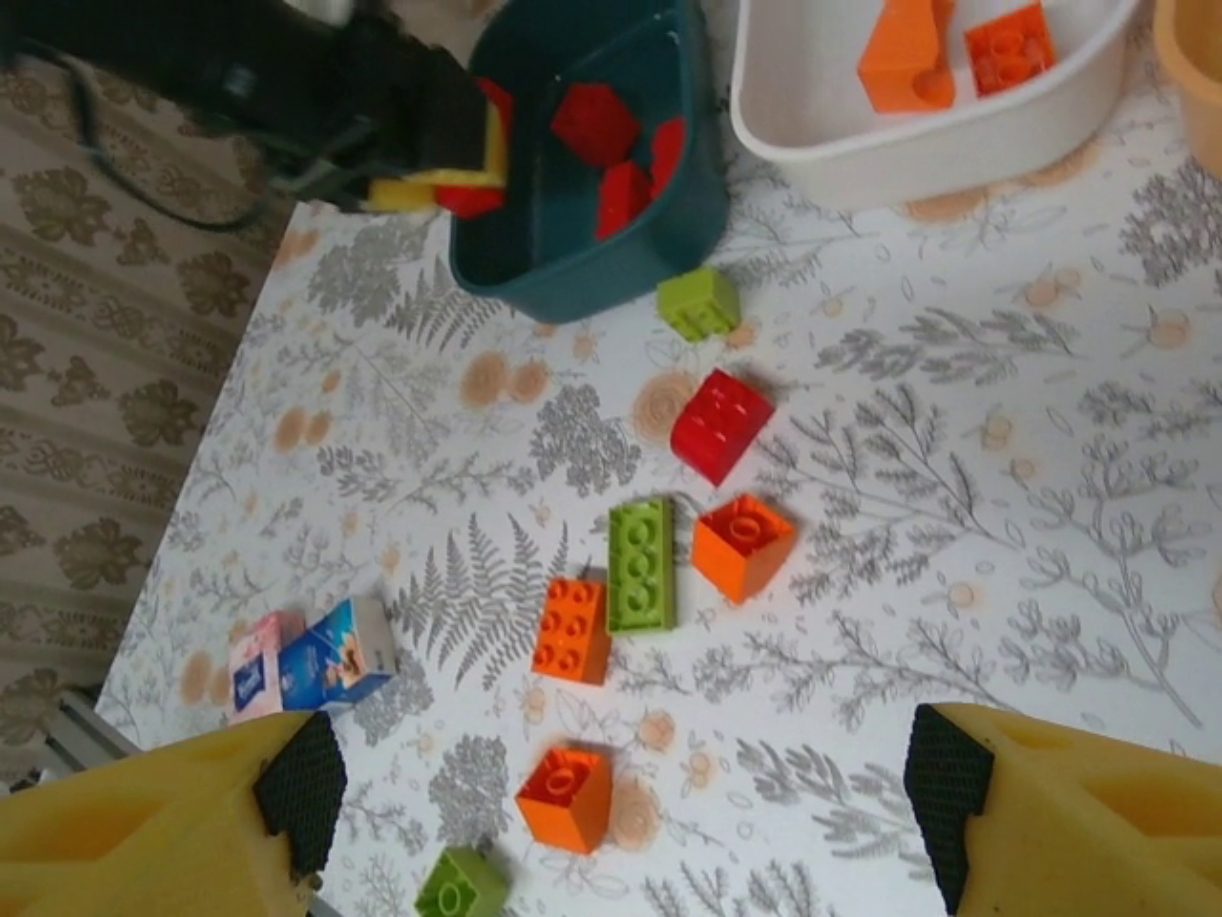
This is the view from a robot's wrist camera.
Toward the white container seen at 804,115 in the image: is the green brick seen at 638,526 moved up or down? up
width of the light green lego seen at 697,300 more than 9 cm? (yes/no) no
Would moving the white container seen at 804,115 left or right bring it to the horizontal centre of the image? left
The light green lego seen at 697,300 remains still. In the picture, must the white container seen at 804,115 travel down or up to get to it? down
